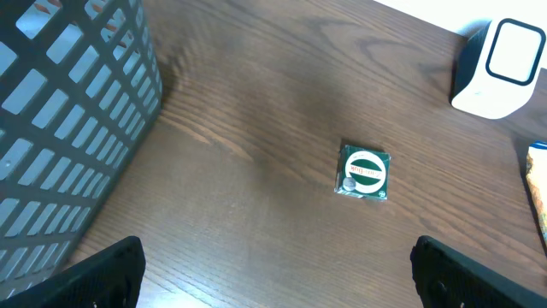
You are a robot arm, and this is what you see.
**Question:** Would you mind estimating how wide the green Zam-Buk box is?
[A] 93 millimeters [B] 134 millimeters [C] 65 millimeters
**Answer:** C

**Question:** Quick one: depth of the green Zam-Buk box?
[A] 783 millimeters [B] 171 millimeters [C] 1676 millimeters [D] 366 millimeters
**Answer:** D

